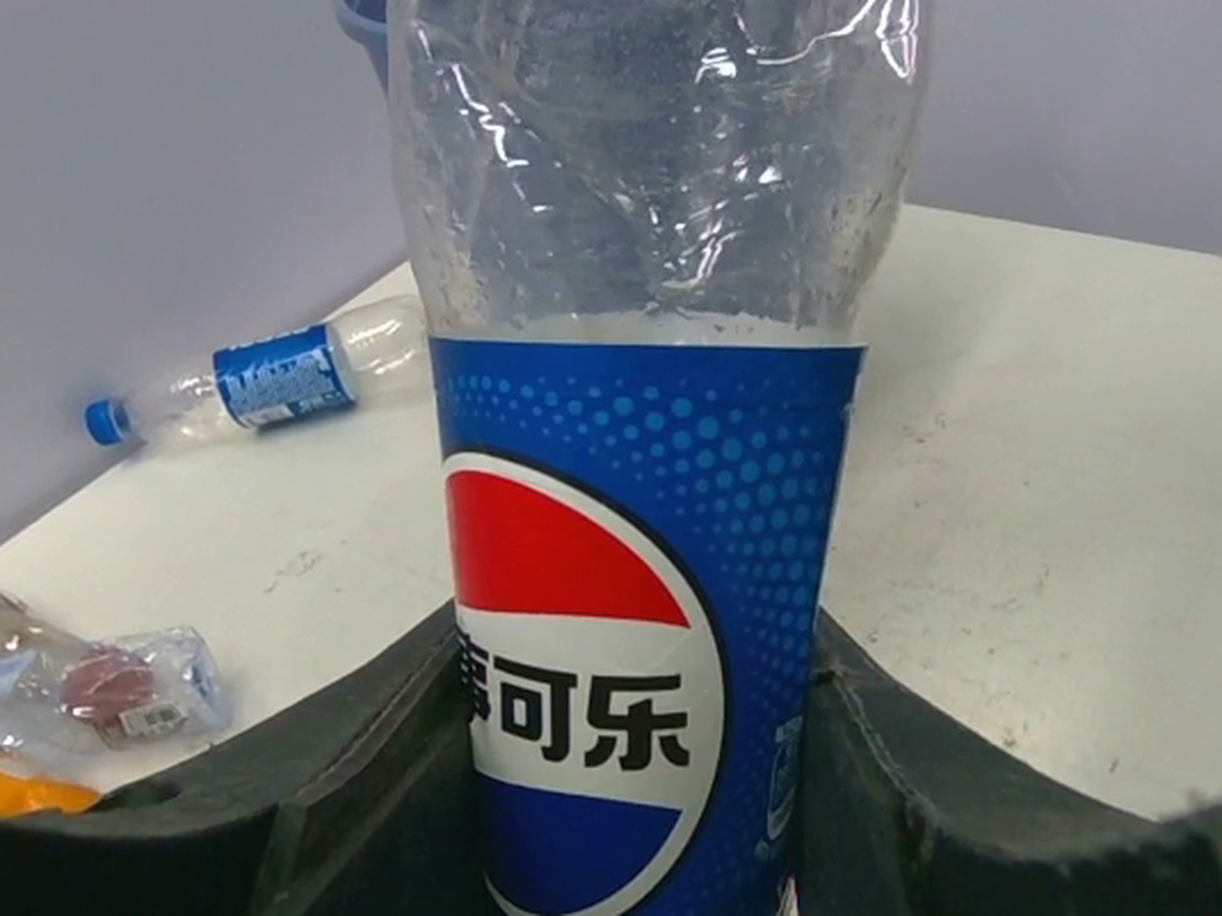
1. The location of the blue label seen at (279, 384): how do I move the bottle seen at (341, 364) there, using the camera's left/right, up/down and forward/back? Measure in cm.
Left 3.8 centimetres / down 1.4 centimetres / back 0.8 centimetres.
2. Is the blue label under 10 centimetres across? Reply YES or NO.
YES.
